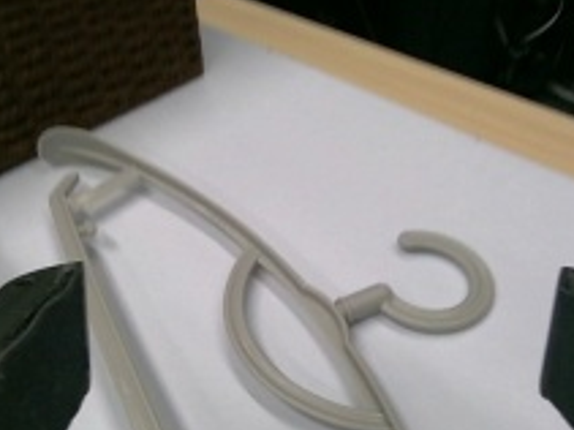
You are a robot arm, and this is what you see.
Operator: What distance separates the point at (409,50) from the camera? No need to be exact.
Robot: Roughly 158 cm.
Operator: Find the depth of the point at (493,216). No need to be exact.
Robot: The camera is 34 cm from the point at (493,216).
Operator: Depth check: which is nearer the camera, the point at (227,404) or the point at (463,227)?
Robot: That's the point at (227,404).
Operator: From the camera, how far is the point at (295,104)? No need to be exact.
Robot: 45 cm or so.
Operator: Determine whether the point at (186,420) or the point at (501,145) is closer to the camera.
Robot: The point at (186,420) is nearer.
